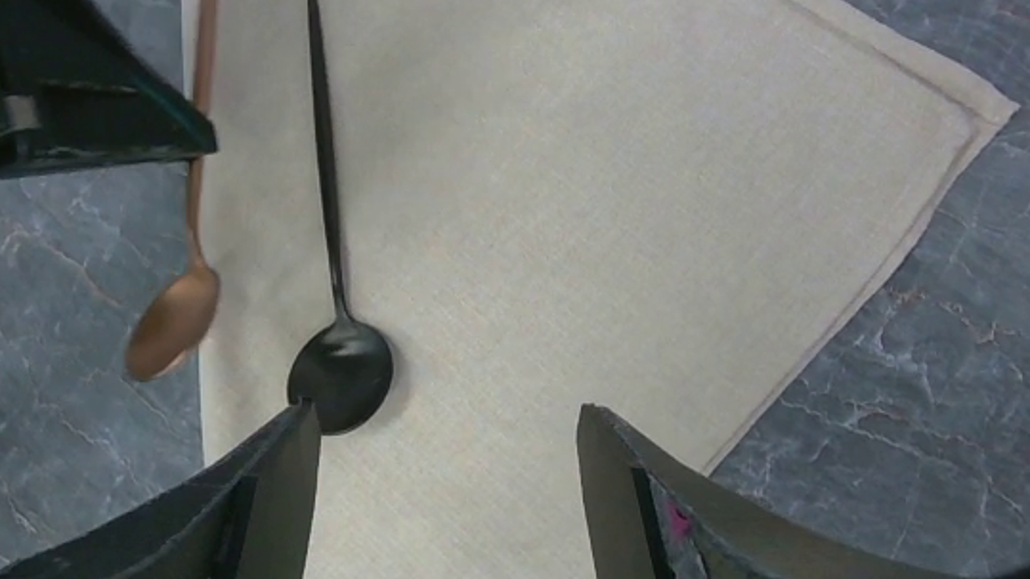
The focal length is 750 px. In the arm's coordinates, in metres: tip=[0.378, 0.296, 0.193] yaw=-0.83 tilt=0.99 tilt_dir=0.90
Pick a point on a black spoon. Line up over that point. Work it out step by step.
Black spoon: pixel (343, 367)
Spot straight below the gripper: (548, 412)
Error right in the image ≈ -0.086 m
Error up in the image ≈ 0.020 m
Image right, in the arm's axes = (cos(yaw), sin(yaw)) = (cos(-0.83), sin(-0.83)) = (0.675, -0.738)
Image up, in the arm's axes = (-sin(yaw), cos(yaw)) = (0.738, 0.675)
Move = error right × image right + error up × image up = -0.086 × (0.675, -0.738) + 0.020 × (0.738, 0.675) = (-0.043, 0.077) m
New position = tip + move = (0.378, 0.296) + (-0.043, 0.077) = (0.335, 0.373) m
Distance to move = √((-0.043)² + 0.077²) = 0.088 m
Lined up before moving (within 0.02 m)? 0.088 ≥ 0.02, so no
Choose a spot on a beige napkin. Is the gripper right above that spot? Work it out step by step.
Beige napkin: pixel (637, 163)
Spot straight below the gripper: (548, 412)
Error right in the image ≈ 0.040 m
Error up in the image ≈ 0.104 m
Image right, in the arm's axes = (cos(yaw), sin(yaw)) = (cos(-0.83), sin(-0.83)) = (0.675, -0.738)
Image up, in the arm's axes = (-sin(yaw), cos(yaw)) = (0.738, 0.675)
Move = error right × image right + error up × image up = 0.040 × (0.675, -0.738) + 0.104 × (0.738, 0.675) = (0.104, 0.041) m
New position = tip + move = (0.378, 0.296) + (0.104, 0.041) = (0.482, 0.337) m
Distance to move = √(0.104² + 0.041²) = 0.112 m
Lined up (within 0.02 m)? 0.112 ≥ 0.02, so no
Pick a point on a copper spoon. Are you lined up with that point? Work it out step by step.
Copper spoon: pixel (174, 325)
Spot straight below the gripper: (548, 412)
Error right in the image ≈ -0.133 m
Error up in the image ≈ 0.035 m
Image right, in the arm's axes = (cos(yaw), sin(yaw)) = (cos(-0.83), sin(-0.83)) = (0.675, -0.738)
Image up, in the arm's axes = (-sin(yaw), cos(yaw)) = (0.738, 0.675)
Move = error right × image right + error up × image up = -0.133 × (0.675, -0.738) + 0.035 × (0.738, 0.675) = (-0.064, 0.122) m
New position = tip + move = (0.378, 0.296) + (-0.064, 0.122) = (0.314, 0.418) m
Distance to move = √((-0.064)² + 0.122²) = 0.138 m
Lined up (within 0.02 m)? 0.138 ≥ 0.02, so no
